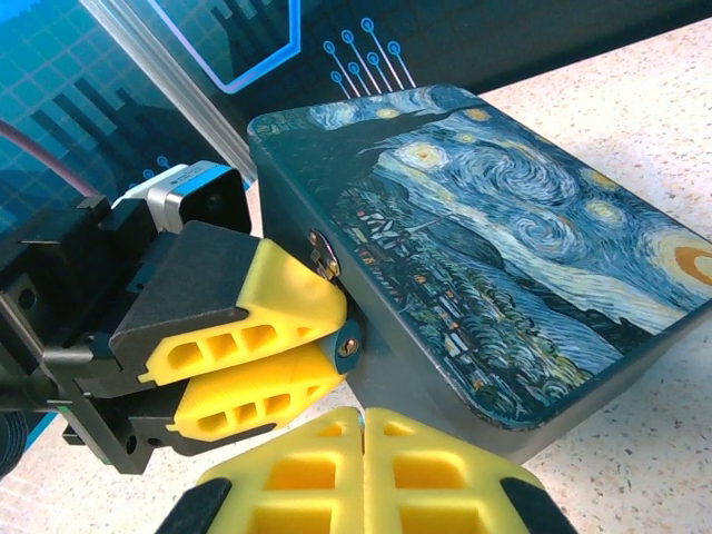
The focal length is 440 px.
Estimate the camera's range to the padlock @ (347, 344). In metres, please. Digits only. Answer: 0.158
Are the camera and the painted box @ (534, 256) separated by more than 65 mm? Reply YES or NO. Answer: YES
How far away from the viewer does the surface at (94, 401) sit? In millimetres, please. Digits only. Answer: 138
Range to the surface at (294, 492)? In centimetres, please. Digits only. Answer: 6.1
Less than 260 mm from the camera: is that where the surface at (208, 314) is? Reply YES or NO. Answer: YES
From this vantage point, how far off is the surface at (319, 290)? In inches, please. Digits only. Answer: 6.0
